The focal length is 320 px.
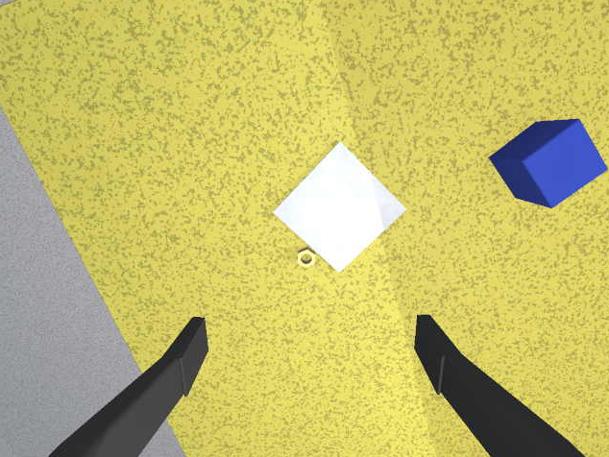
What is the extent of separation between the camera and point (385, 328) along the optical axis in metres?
0.394

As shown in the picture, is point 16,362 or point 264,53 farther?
point 16,362

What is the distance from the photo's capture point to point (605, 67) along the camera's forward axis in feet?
1.032

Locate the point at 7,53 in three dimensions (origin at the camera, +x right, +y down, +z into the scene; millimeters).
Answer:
(-286, -169, 311)

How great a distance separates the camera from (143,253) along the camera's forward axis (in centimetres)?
36.7

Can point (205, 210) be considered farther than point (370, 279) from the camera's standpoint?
No

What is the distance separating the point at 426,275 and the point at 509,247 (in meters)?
0.097

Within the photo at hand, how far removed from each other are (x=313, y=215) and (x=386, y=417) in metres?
0.296

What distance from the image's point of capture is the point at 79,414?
145.4 centimetres

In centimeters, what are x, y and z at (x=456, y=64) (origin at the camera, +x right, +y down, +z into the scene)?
(14.9, -16.0, 31.4)

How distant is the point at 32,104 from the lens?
0.323 metres

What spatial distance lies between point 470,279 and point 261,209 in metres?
0.255

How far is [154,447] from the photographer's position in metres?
1.508

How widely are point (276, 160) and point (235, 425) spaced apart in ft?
1.168

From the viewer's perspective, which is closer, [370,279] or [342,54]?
[342,54]

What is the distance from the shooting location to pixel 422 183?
0.345 m

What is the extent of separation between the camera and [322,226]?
1.162 feet
